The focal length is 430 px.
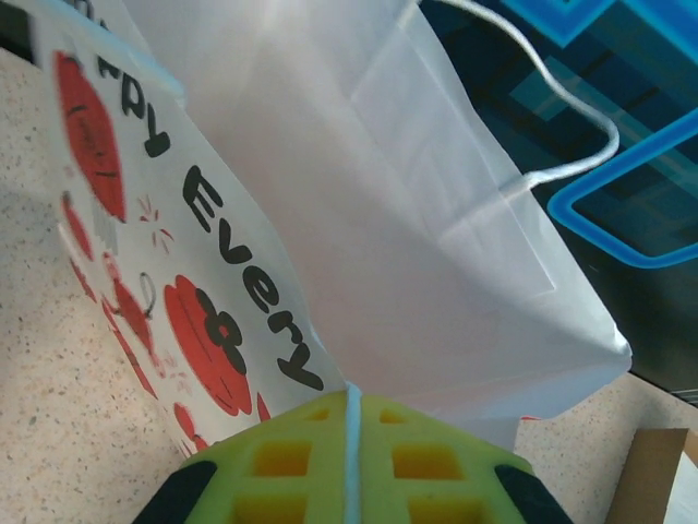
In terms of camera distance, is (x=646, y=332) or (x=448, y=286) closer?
(x=448, y=286)

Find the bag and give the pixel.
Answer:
(414, 218)

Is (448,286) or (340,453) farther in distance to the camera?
(448,286)

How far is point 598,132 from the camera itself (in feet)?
0.906

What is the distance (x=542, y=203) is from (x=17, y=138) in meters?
0.417

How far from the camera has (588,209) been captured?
1.093ft

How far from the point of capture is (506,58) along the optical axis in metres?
0.251

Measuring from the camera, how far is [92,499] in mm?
271

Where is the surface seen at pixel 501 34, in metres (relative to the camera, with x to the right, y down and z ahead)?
(0.087, -0.130, 0.241)

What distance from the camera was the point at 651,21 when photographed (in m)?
0.217

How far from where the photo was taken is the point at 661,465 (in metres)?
0.449

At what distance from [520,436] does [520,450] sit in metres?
0.014

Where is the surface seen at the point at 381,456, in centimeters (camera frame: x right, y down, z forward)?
(0.5, 3.0, 6.5)

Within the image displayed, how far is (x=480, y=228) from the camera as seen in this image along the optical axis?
21.8cm

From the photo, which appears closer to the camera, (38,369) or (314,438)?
(314,438)

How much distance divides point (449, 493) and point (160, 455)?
0.298m

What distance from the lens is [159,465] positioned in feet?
0.960

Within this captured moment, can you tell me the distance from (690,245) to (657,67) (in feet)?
0.564
